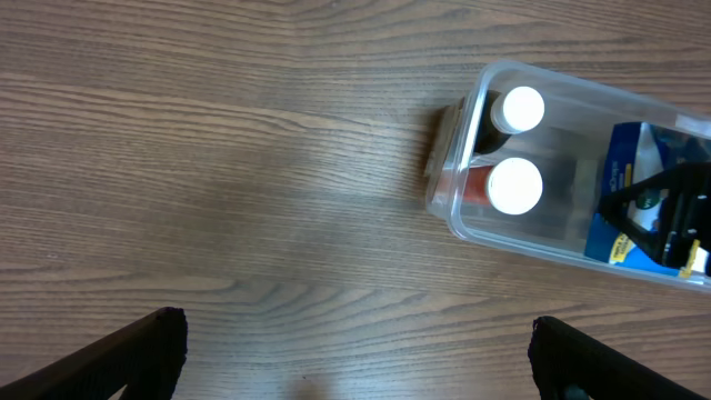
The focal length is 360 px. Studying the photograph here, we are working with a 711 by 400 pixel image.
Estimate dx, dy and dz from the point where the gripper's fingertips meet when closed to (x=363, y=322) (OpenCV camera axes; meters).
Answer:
(0.007, 0.086, 0.259)

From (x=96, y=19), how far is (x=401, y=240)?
33.6cm

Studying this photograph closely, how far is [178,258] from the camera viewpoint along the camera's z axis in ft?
1.081

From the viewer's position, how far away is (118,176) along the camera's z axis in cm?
31.9

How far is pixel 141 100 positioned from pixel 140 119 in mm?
17

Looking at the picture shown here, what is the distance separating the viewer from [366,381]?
0.359 metres

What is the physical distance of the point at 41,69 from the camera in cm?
30.6

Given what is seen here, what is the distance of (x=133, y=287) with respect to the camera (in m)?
0.326

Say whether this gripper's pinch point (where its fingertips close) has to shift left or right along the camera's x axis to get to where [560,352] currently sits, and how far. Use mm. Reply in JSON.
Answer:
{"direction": "right", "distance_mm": 47}

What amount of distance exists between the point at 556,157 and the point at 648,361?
0.840 ft

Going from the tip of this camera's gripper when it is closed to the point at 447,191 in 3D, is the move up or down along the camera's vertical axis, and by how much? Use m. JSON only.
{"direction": "up", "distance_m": 0.041}

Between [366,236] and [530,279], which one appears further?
[530,279]

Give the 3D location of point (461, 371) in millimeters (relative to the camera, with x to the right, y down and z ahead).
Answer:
(108, 176, 371)

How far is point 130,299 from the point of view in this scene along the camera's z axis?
326 mm

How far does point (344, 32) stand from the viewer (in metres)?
0.335

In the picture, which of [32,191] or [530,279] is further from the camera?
[530,279]

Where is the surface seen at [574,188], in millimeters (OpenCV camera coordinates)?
(227, -13, 373)

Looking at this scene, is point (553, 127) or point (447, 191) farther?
point (553, 127)

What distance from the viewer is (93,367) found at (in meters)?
0.063

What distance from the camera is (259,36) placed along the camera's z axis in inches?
12.84

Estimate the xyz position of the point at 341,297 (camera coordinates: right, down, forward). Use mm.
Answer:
(-15, 93, 350)

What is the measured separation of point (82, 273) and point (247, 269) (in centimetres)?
14.4

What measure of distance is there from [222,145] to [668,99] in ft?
1.512

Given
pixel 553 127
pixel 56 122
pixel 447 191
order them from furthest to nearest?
1. pixel 553 127
2. pixel 56 122
3. pixel 447 191

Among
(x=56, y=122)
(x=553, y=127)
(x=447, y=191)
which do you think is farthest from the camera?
(x=553, y=127)

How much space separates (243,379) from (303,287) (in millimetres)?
106

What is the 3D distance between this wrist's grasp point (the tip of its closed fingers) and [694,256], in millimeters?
241
